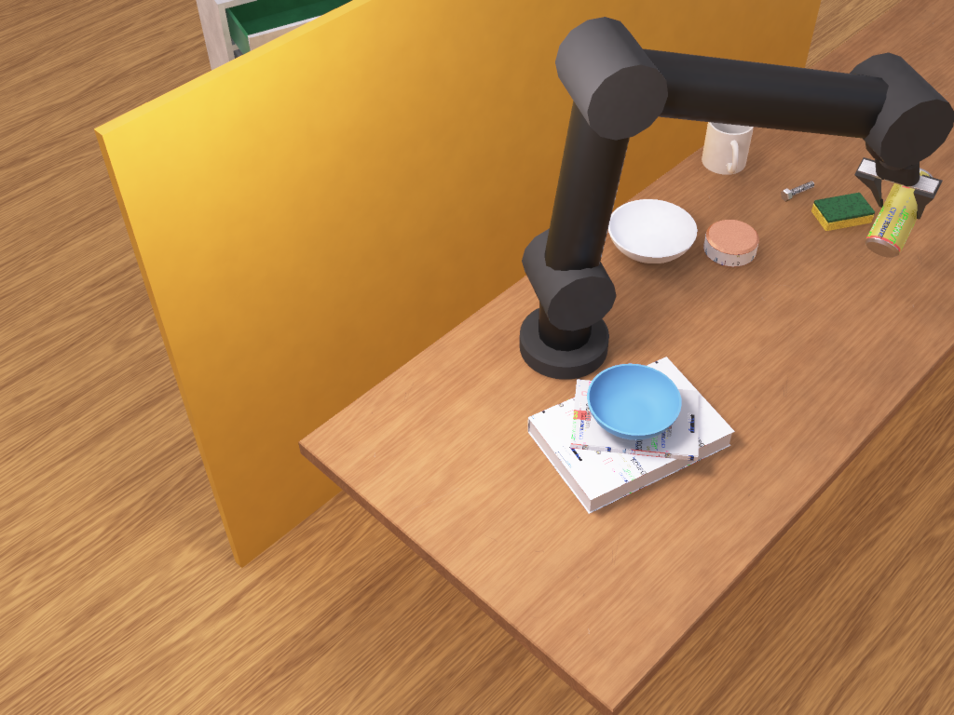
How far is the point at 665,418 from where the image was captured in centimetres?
147.3

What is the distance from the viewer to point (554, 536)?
4.630 feet

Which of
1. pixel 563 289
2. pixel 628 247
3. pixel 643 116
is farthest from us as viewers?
pixel 628 247

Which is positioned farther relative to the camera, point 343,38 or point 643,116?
point 343,38

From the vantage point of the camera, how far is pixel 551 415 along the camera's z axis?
4.947 ft

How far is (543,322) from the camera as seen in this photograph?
157.0 centimetres

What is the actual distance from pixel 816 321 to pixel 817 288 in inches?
3.00

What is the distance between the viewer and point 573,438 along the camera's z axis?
1.468m

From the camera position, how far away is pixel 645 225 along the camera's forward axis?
1.813 meters

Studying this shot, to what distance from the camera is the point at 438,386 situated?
1589 mm

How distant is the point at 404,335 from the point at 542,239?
678mm

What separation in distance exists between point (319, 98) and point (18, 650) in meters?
1.200

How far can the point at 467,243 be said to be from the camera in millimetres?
2137

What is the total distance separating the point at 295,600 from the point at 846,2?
2.721 m

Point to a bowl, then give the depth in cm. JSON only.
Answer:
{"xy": [633, 401], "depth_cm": 150.5}

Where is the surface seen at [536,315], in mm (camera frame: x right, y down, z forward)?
(89, -64, 1637)

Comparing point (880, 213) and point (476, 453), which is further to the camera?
point (880, 213)

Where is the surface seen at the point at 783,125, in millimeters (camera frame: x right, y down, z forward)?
(380, -288, 1343)

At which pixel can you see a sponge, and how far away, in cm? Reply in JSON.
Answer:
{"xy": [842, 211], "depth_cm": 180.6}
